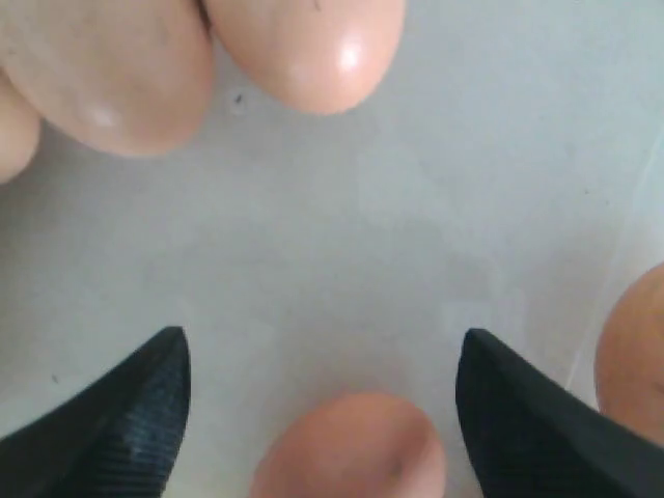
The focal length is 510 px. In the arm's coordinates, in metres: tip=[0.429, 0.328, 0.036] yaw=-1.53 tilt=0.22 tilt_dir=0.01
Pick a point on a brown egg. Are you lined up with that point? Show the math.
Brown egg: pixel (319, 54)
Where the gripper would land: (325, 318)
Error right in the picture ≈ -0.003 m
Error up in the picture ≈ 0.067 m
Picture right, in the arm's axes = (cos(yaw), sin(yaw)) = (cos(-1.53), sin(-1.53)) = (0.041, -0.999)
Picture up, in the arm's axes = (-sin(yaw), cos(yaw)) = (0.999, 0.041)
Move = error right × picture right + error up × picture up = -0.003 × (0.041, -0.999) + 0.067 × (0.999, 0.041) = (0.067, 0.006) m
Goal = tip + move = (0.429, 0.328) + (0.067, 0.006) = (0.496, 0.334) m
Length of the move = √(0.067² + 0.006²) = 0.067 m
Lined up (within 0.02 m)? 0.067 ≥ 0.02, so no
